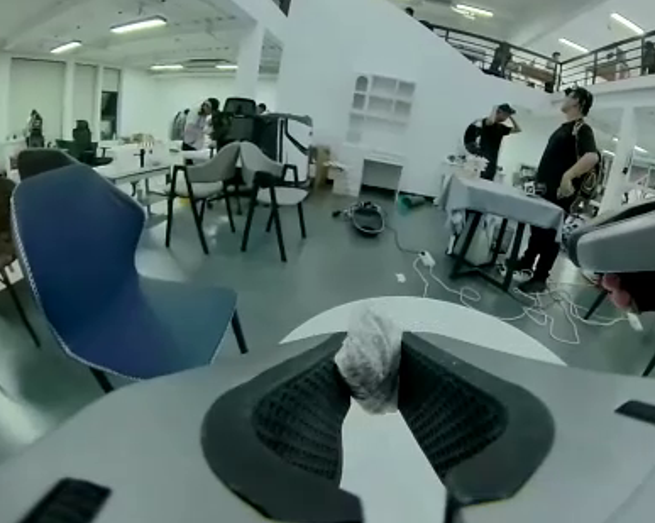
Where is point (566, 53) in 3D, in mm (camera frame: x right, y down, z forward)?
(7901, -6726, 4439)

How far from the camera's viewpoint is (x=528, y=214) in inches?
54.18

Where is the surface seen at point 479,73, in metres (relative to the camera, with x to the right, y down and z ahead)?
(2.640, -3.274, 3.220)

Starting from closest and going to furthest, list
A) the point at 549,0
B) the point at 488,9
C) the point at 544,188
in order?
1. the point at 544,188
2. the point at 549,0
3. the point at 488,9

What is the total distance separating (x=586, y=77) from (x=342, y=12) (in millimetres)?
5892

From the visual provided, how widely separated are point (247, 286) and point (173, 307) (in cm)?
94.5

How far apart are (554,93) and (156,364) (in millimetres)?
7792

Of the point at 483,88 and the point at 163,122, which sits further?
the point at 163,122

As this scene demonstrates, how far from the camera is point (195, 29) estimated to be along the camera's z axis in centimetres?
333.2

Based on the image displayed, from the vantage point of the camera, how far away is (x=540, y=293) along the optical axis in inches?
72.55

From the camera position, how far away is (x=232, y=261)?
6.579 feet

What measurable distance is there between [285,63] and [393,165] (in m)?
2.724

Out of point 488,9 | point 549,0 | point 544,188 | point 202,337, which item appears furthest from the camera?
point 488,9

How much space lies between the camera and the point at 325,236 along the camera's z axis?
8.557 ft

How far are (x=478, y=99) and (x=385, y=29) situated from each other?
2.095 m

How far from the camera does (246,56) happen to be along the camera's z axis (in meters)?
3.021

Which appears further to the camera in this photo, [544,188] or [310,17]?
[310,17]

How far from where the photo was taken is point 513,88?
13.002ft

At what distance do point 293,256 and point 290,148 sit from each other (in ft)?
6.094

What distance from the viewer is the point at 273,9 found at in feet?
9.548

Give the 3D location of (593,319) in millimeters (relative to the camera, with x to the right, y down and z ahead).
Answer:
(2179, 621, 1504)

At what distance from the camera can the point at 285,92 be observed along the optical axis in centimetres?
395.2

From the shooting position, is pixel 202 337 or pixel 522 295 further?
pixel 522 295
